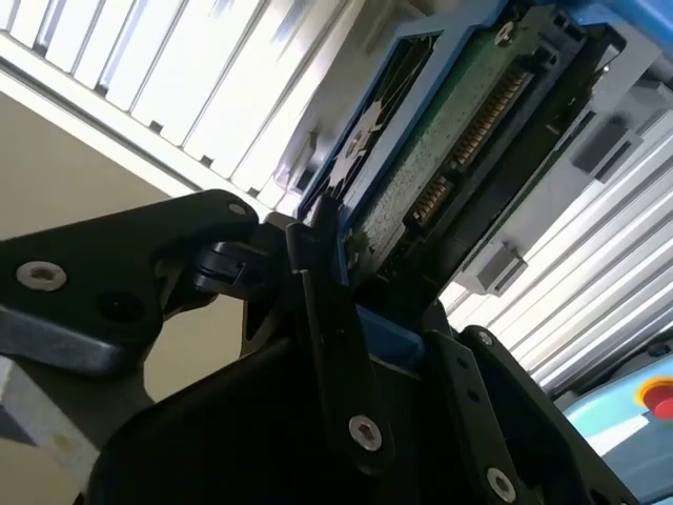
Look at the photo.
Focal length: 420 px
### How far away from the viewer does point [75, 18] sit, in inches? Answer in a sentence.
In camera coordinates, point [75, 18] has a depth of 10.4 in.

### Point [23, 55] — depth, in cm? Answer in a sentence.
In this image, the depth of point [23, 55] is roughly 27.4 cm.

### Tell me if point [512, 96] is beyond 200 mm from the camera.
no

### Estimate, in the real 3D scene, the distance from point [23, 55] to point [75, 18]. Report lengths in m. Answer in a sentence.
The distance separating point [23, 55] and point [75, 18] is roughly 0.046 m.

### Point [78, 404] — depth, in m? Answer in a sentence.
In this image, the depth of point [78, 404] is roughly 0.061 m.

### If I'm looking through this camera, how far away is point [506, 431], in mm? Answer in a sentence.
Seen from the camera, point [506, 431] lies at a depth of 99 mm.

